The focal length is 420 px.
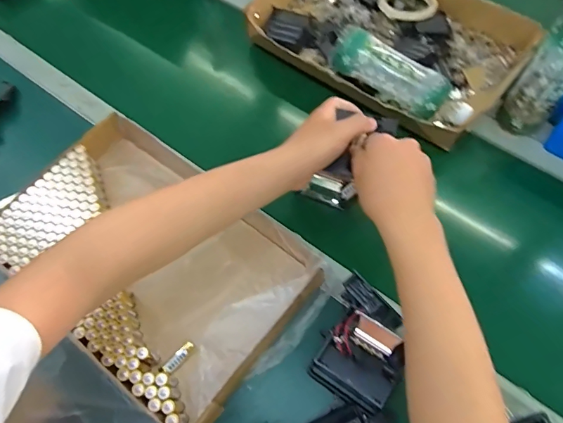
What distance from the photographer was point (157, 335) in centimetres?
50.6

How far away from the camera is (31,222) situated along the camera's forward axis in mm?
530

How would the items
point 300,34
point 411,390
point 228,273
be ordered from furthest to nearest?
point 300,34
point 228,273
point 411,390

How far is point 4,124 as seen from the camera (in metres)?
0.661

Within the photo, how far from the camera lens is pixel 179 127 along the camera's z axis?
1.274 metres

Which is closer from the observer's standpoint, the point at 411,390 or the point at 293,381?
the point at 411,390

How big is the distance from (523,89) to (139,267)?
56.0 cm

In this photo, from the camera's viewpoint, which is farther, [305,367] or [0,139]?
[0,139]

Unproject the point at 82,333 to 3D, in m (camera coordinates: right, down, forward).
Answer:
(-0.228, 0.140, 0.464)

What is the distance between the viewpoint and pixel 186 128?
1280 millimetres

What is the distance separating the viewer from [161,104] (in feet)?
4.074

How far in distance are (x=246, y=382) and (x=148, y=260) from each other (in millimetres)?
194

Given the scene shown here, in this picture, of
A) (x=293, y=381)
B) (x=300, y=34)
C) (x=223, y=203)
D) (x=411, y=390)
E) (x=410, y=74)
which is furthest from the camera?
(x=300, y=34)

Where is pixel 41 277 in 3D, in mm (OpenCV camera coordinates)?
(-214, 59, 362)

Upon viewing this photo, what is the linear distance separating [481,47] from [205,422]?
720 millimetres

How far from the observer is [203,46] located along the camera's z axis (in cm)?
108.8

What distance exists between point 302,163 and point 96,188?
0.294 m

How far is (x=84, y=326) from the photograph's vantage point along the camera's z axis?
1.534 ft

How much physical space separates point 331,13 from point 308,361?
0.613 meters

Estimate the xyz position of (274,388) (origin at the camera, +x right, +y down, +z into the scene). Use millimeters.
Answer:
(-8, 208, 480)

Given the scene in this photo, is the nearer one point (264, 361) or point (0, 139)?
point (264, 361)

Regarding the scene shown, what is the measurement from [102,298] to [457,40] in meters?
0.696

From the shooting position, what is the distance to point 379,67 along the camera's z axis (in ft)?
2.043
